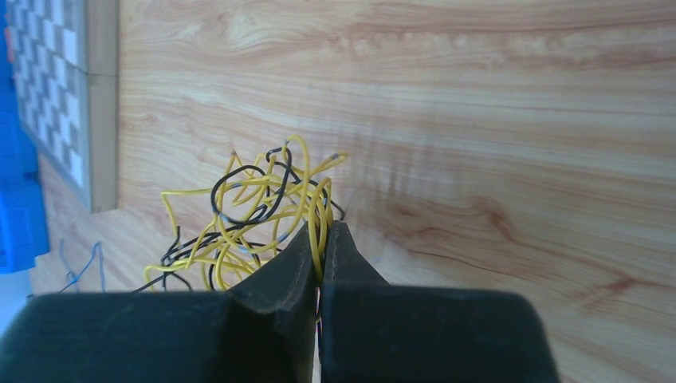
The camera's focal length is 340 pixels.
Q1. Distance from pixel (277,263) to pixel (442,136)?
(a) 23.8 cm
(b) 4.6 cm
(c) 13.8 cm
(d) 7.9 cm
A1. (d)

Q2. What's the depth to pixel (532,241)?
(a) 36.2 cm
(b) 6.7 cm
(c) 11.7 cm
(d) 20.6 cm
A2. (c)

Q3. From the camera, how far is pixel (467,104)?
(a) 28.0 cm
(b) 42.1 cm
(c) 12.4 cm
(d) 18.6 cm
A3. (c)

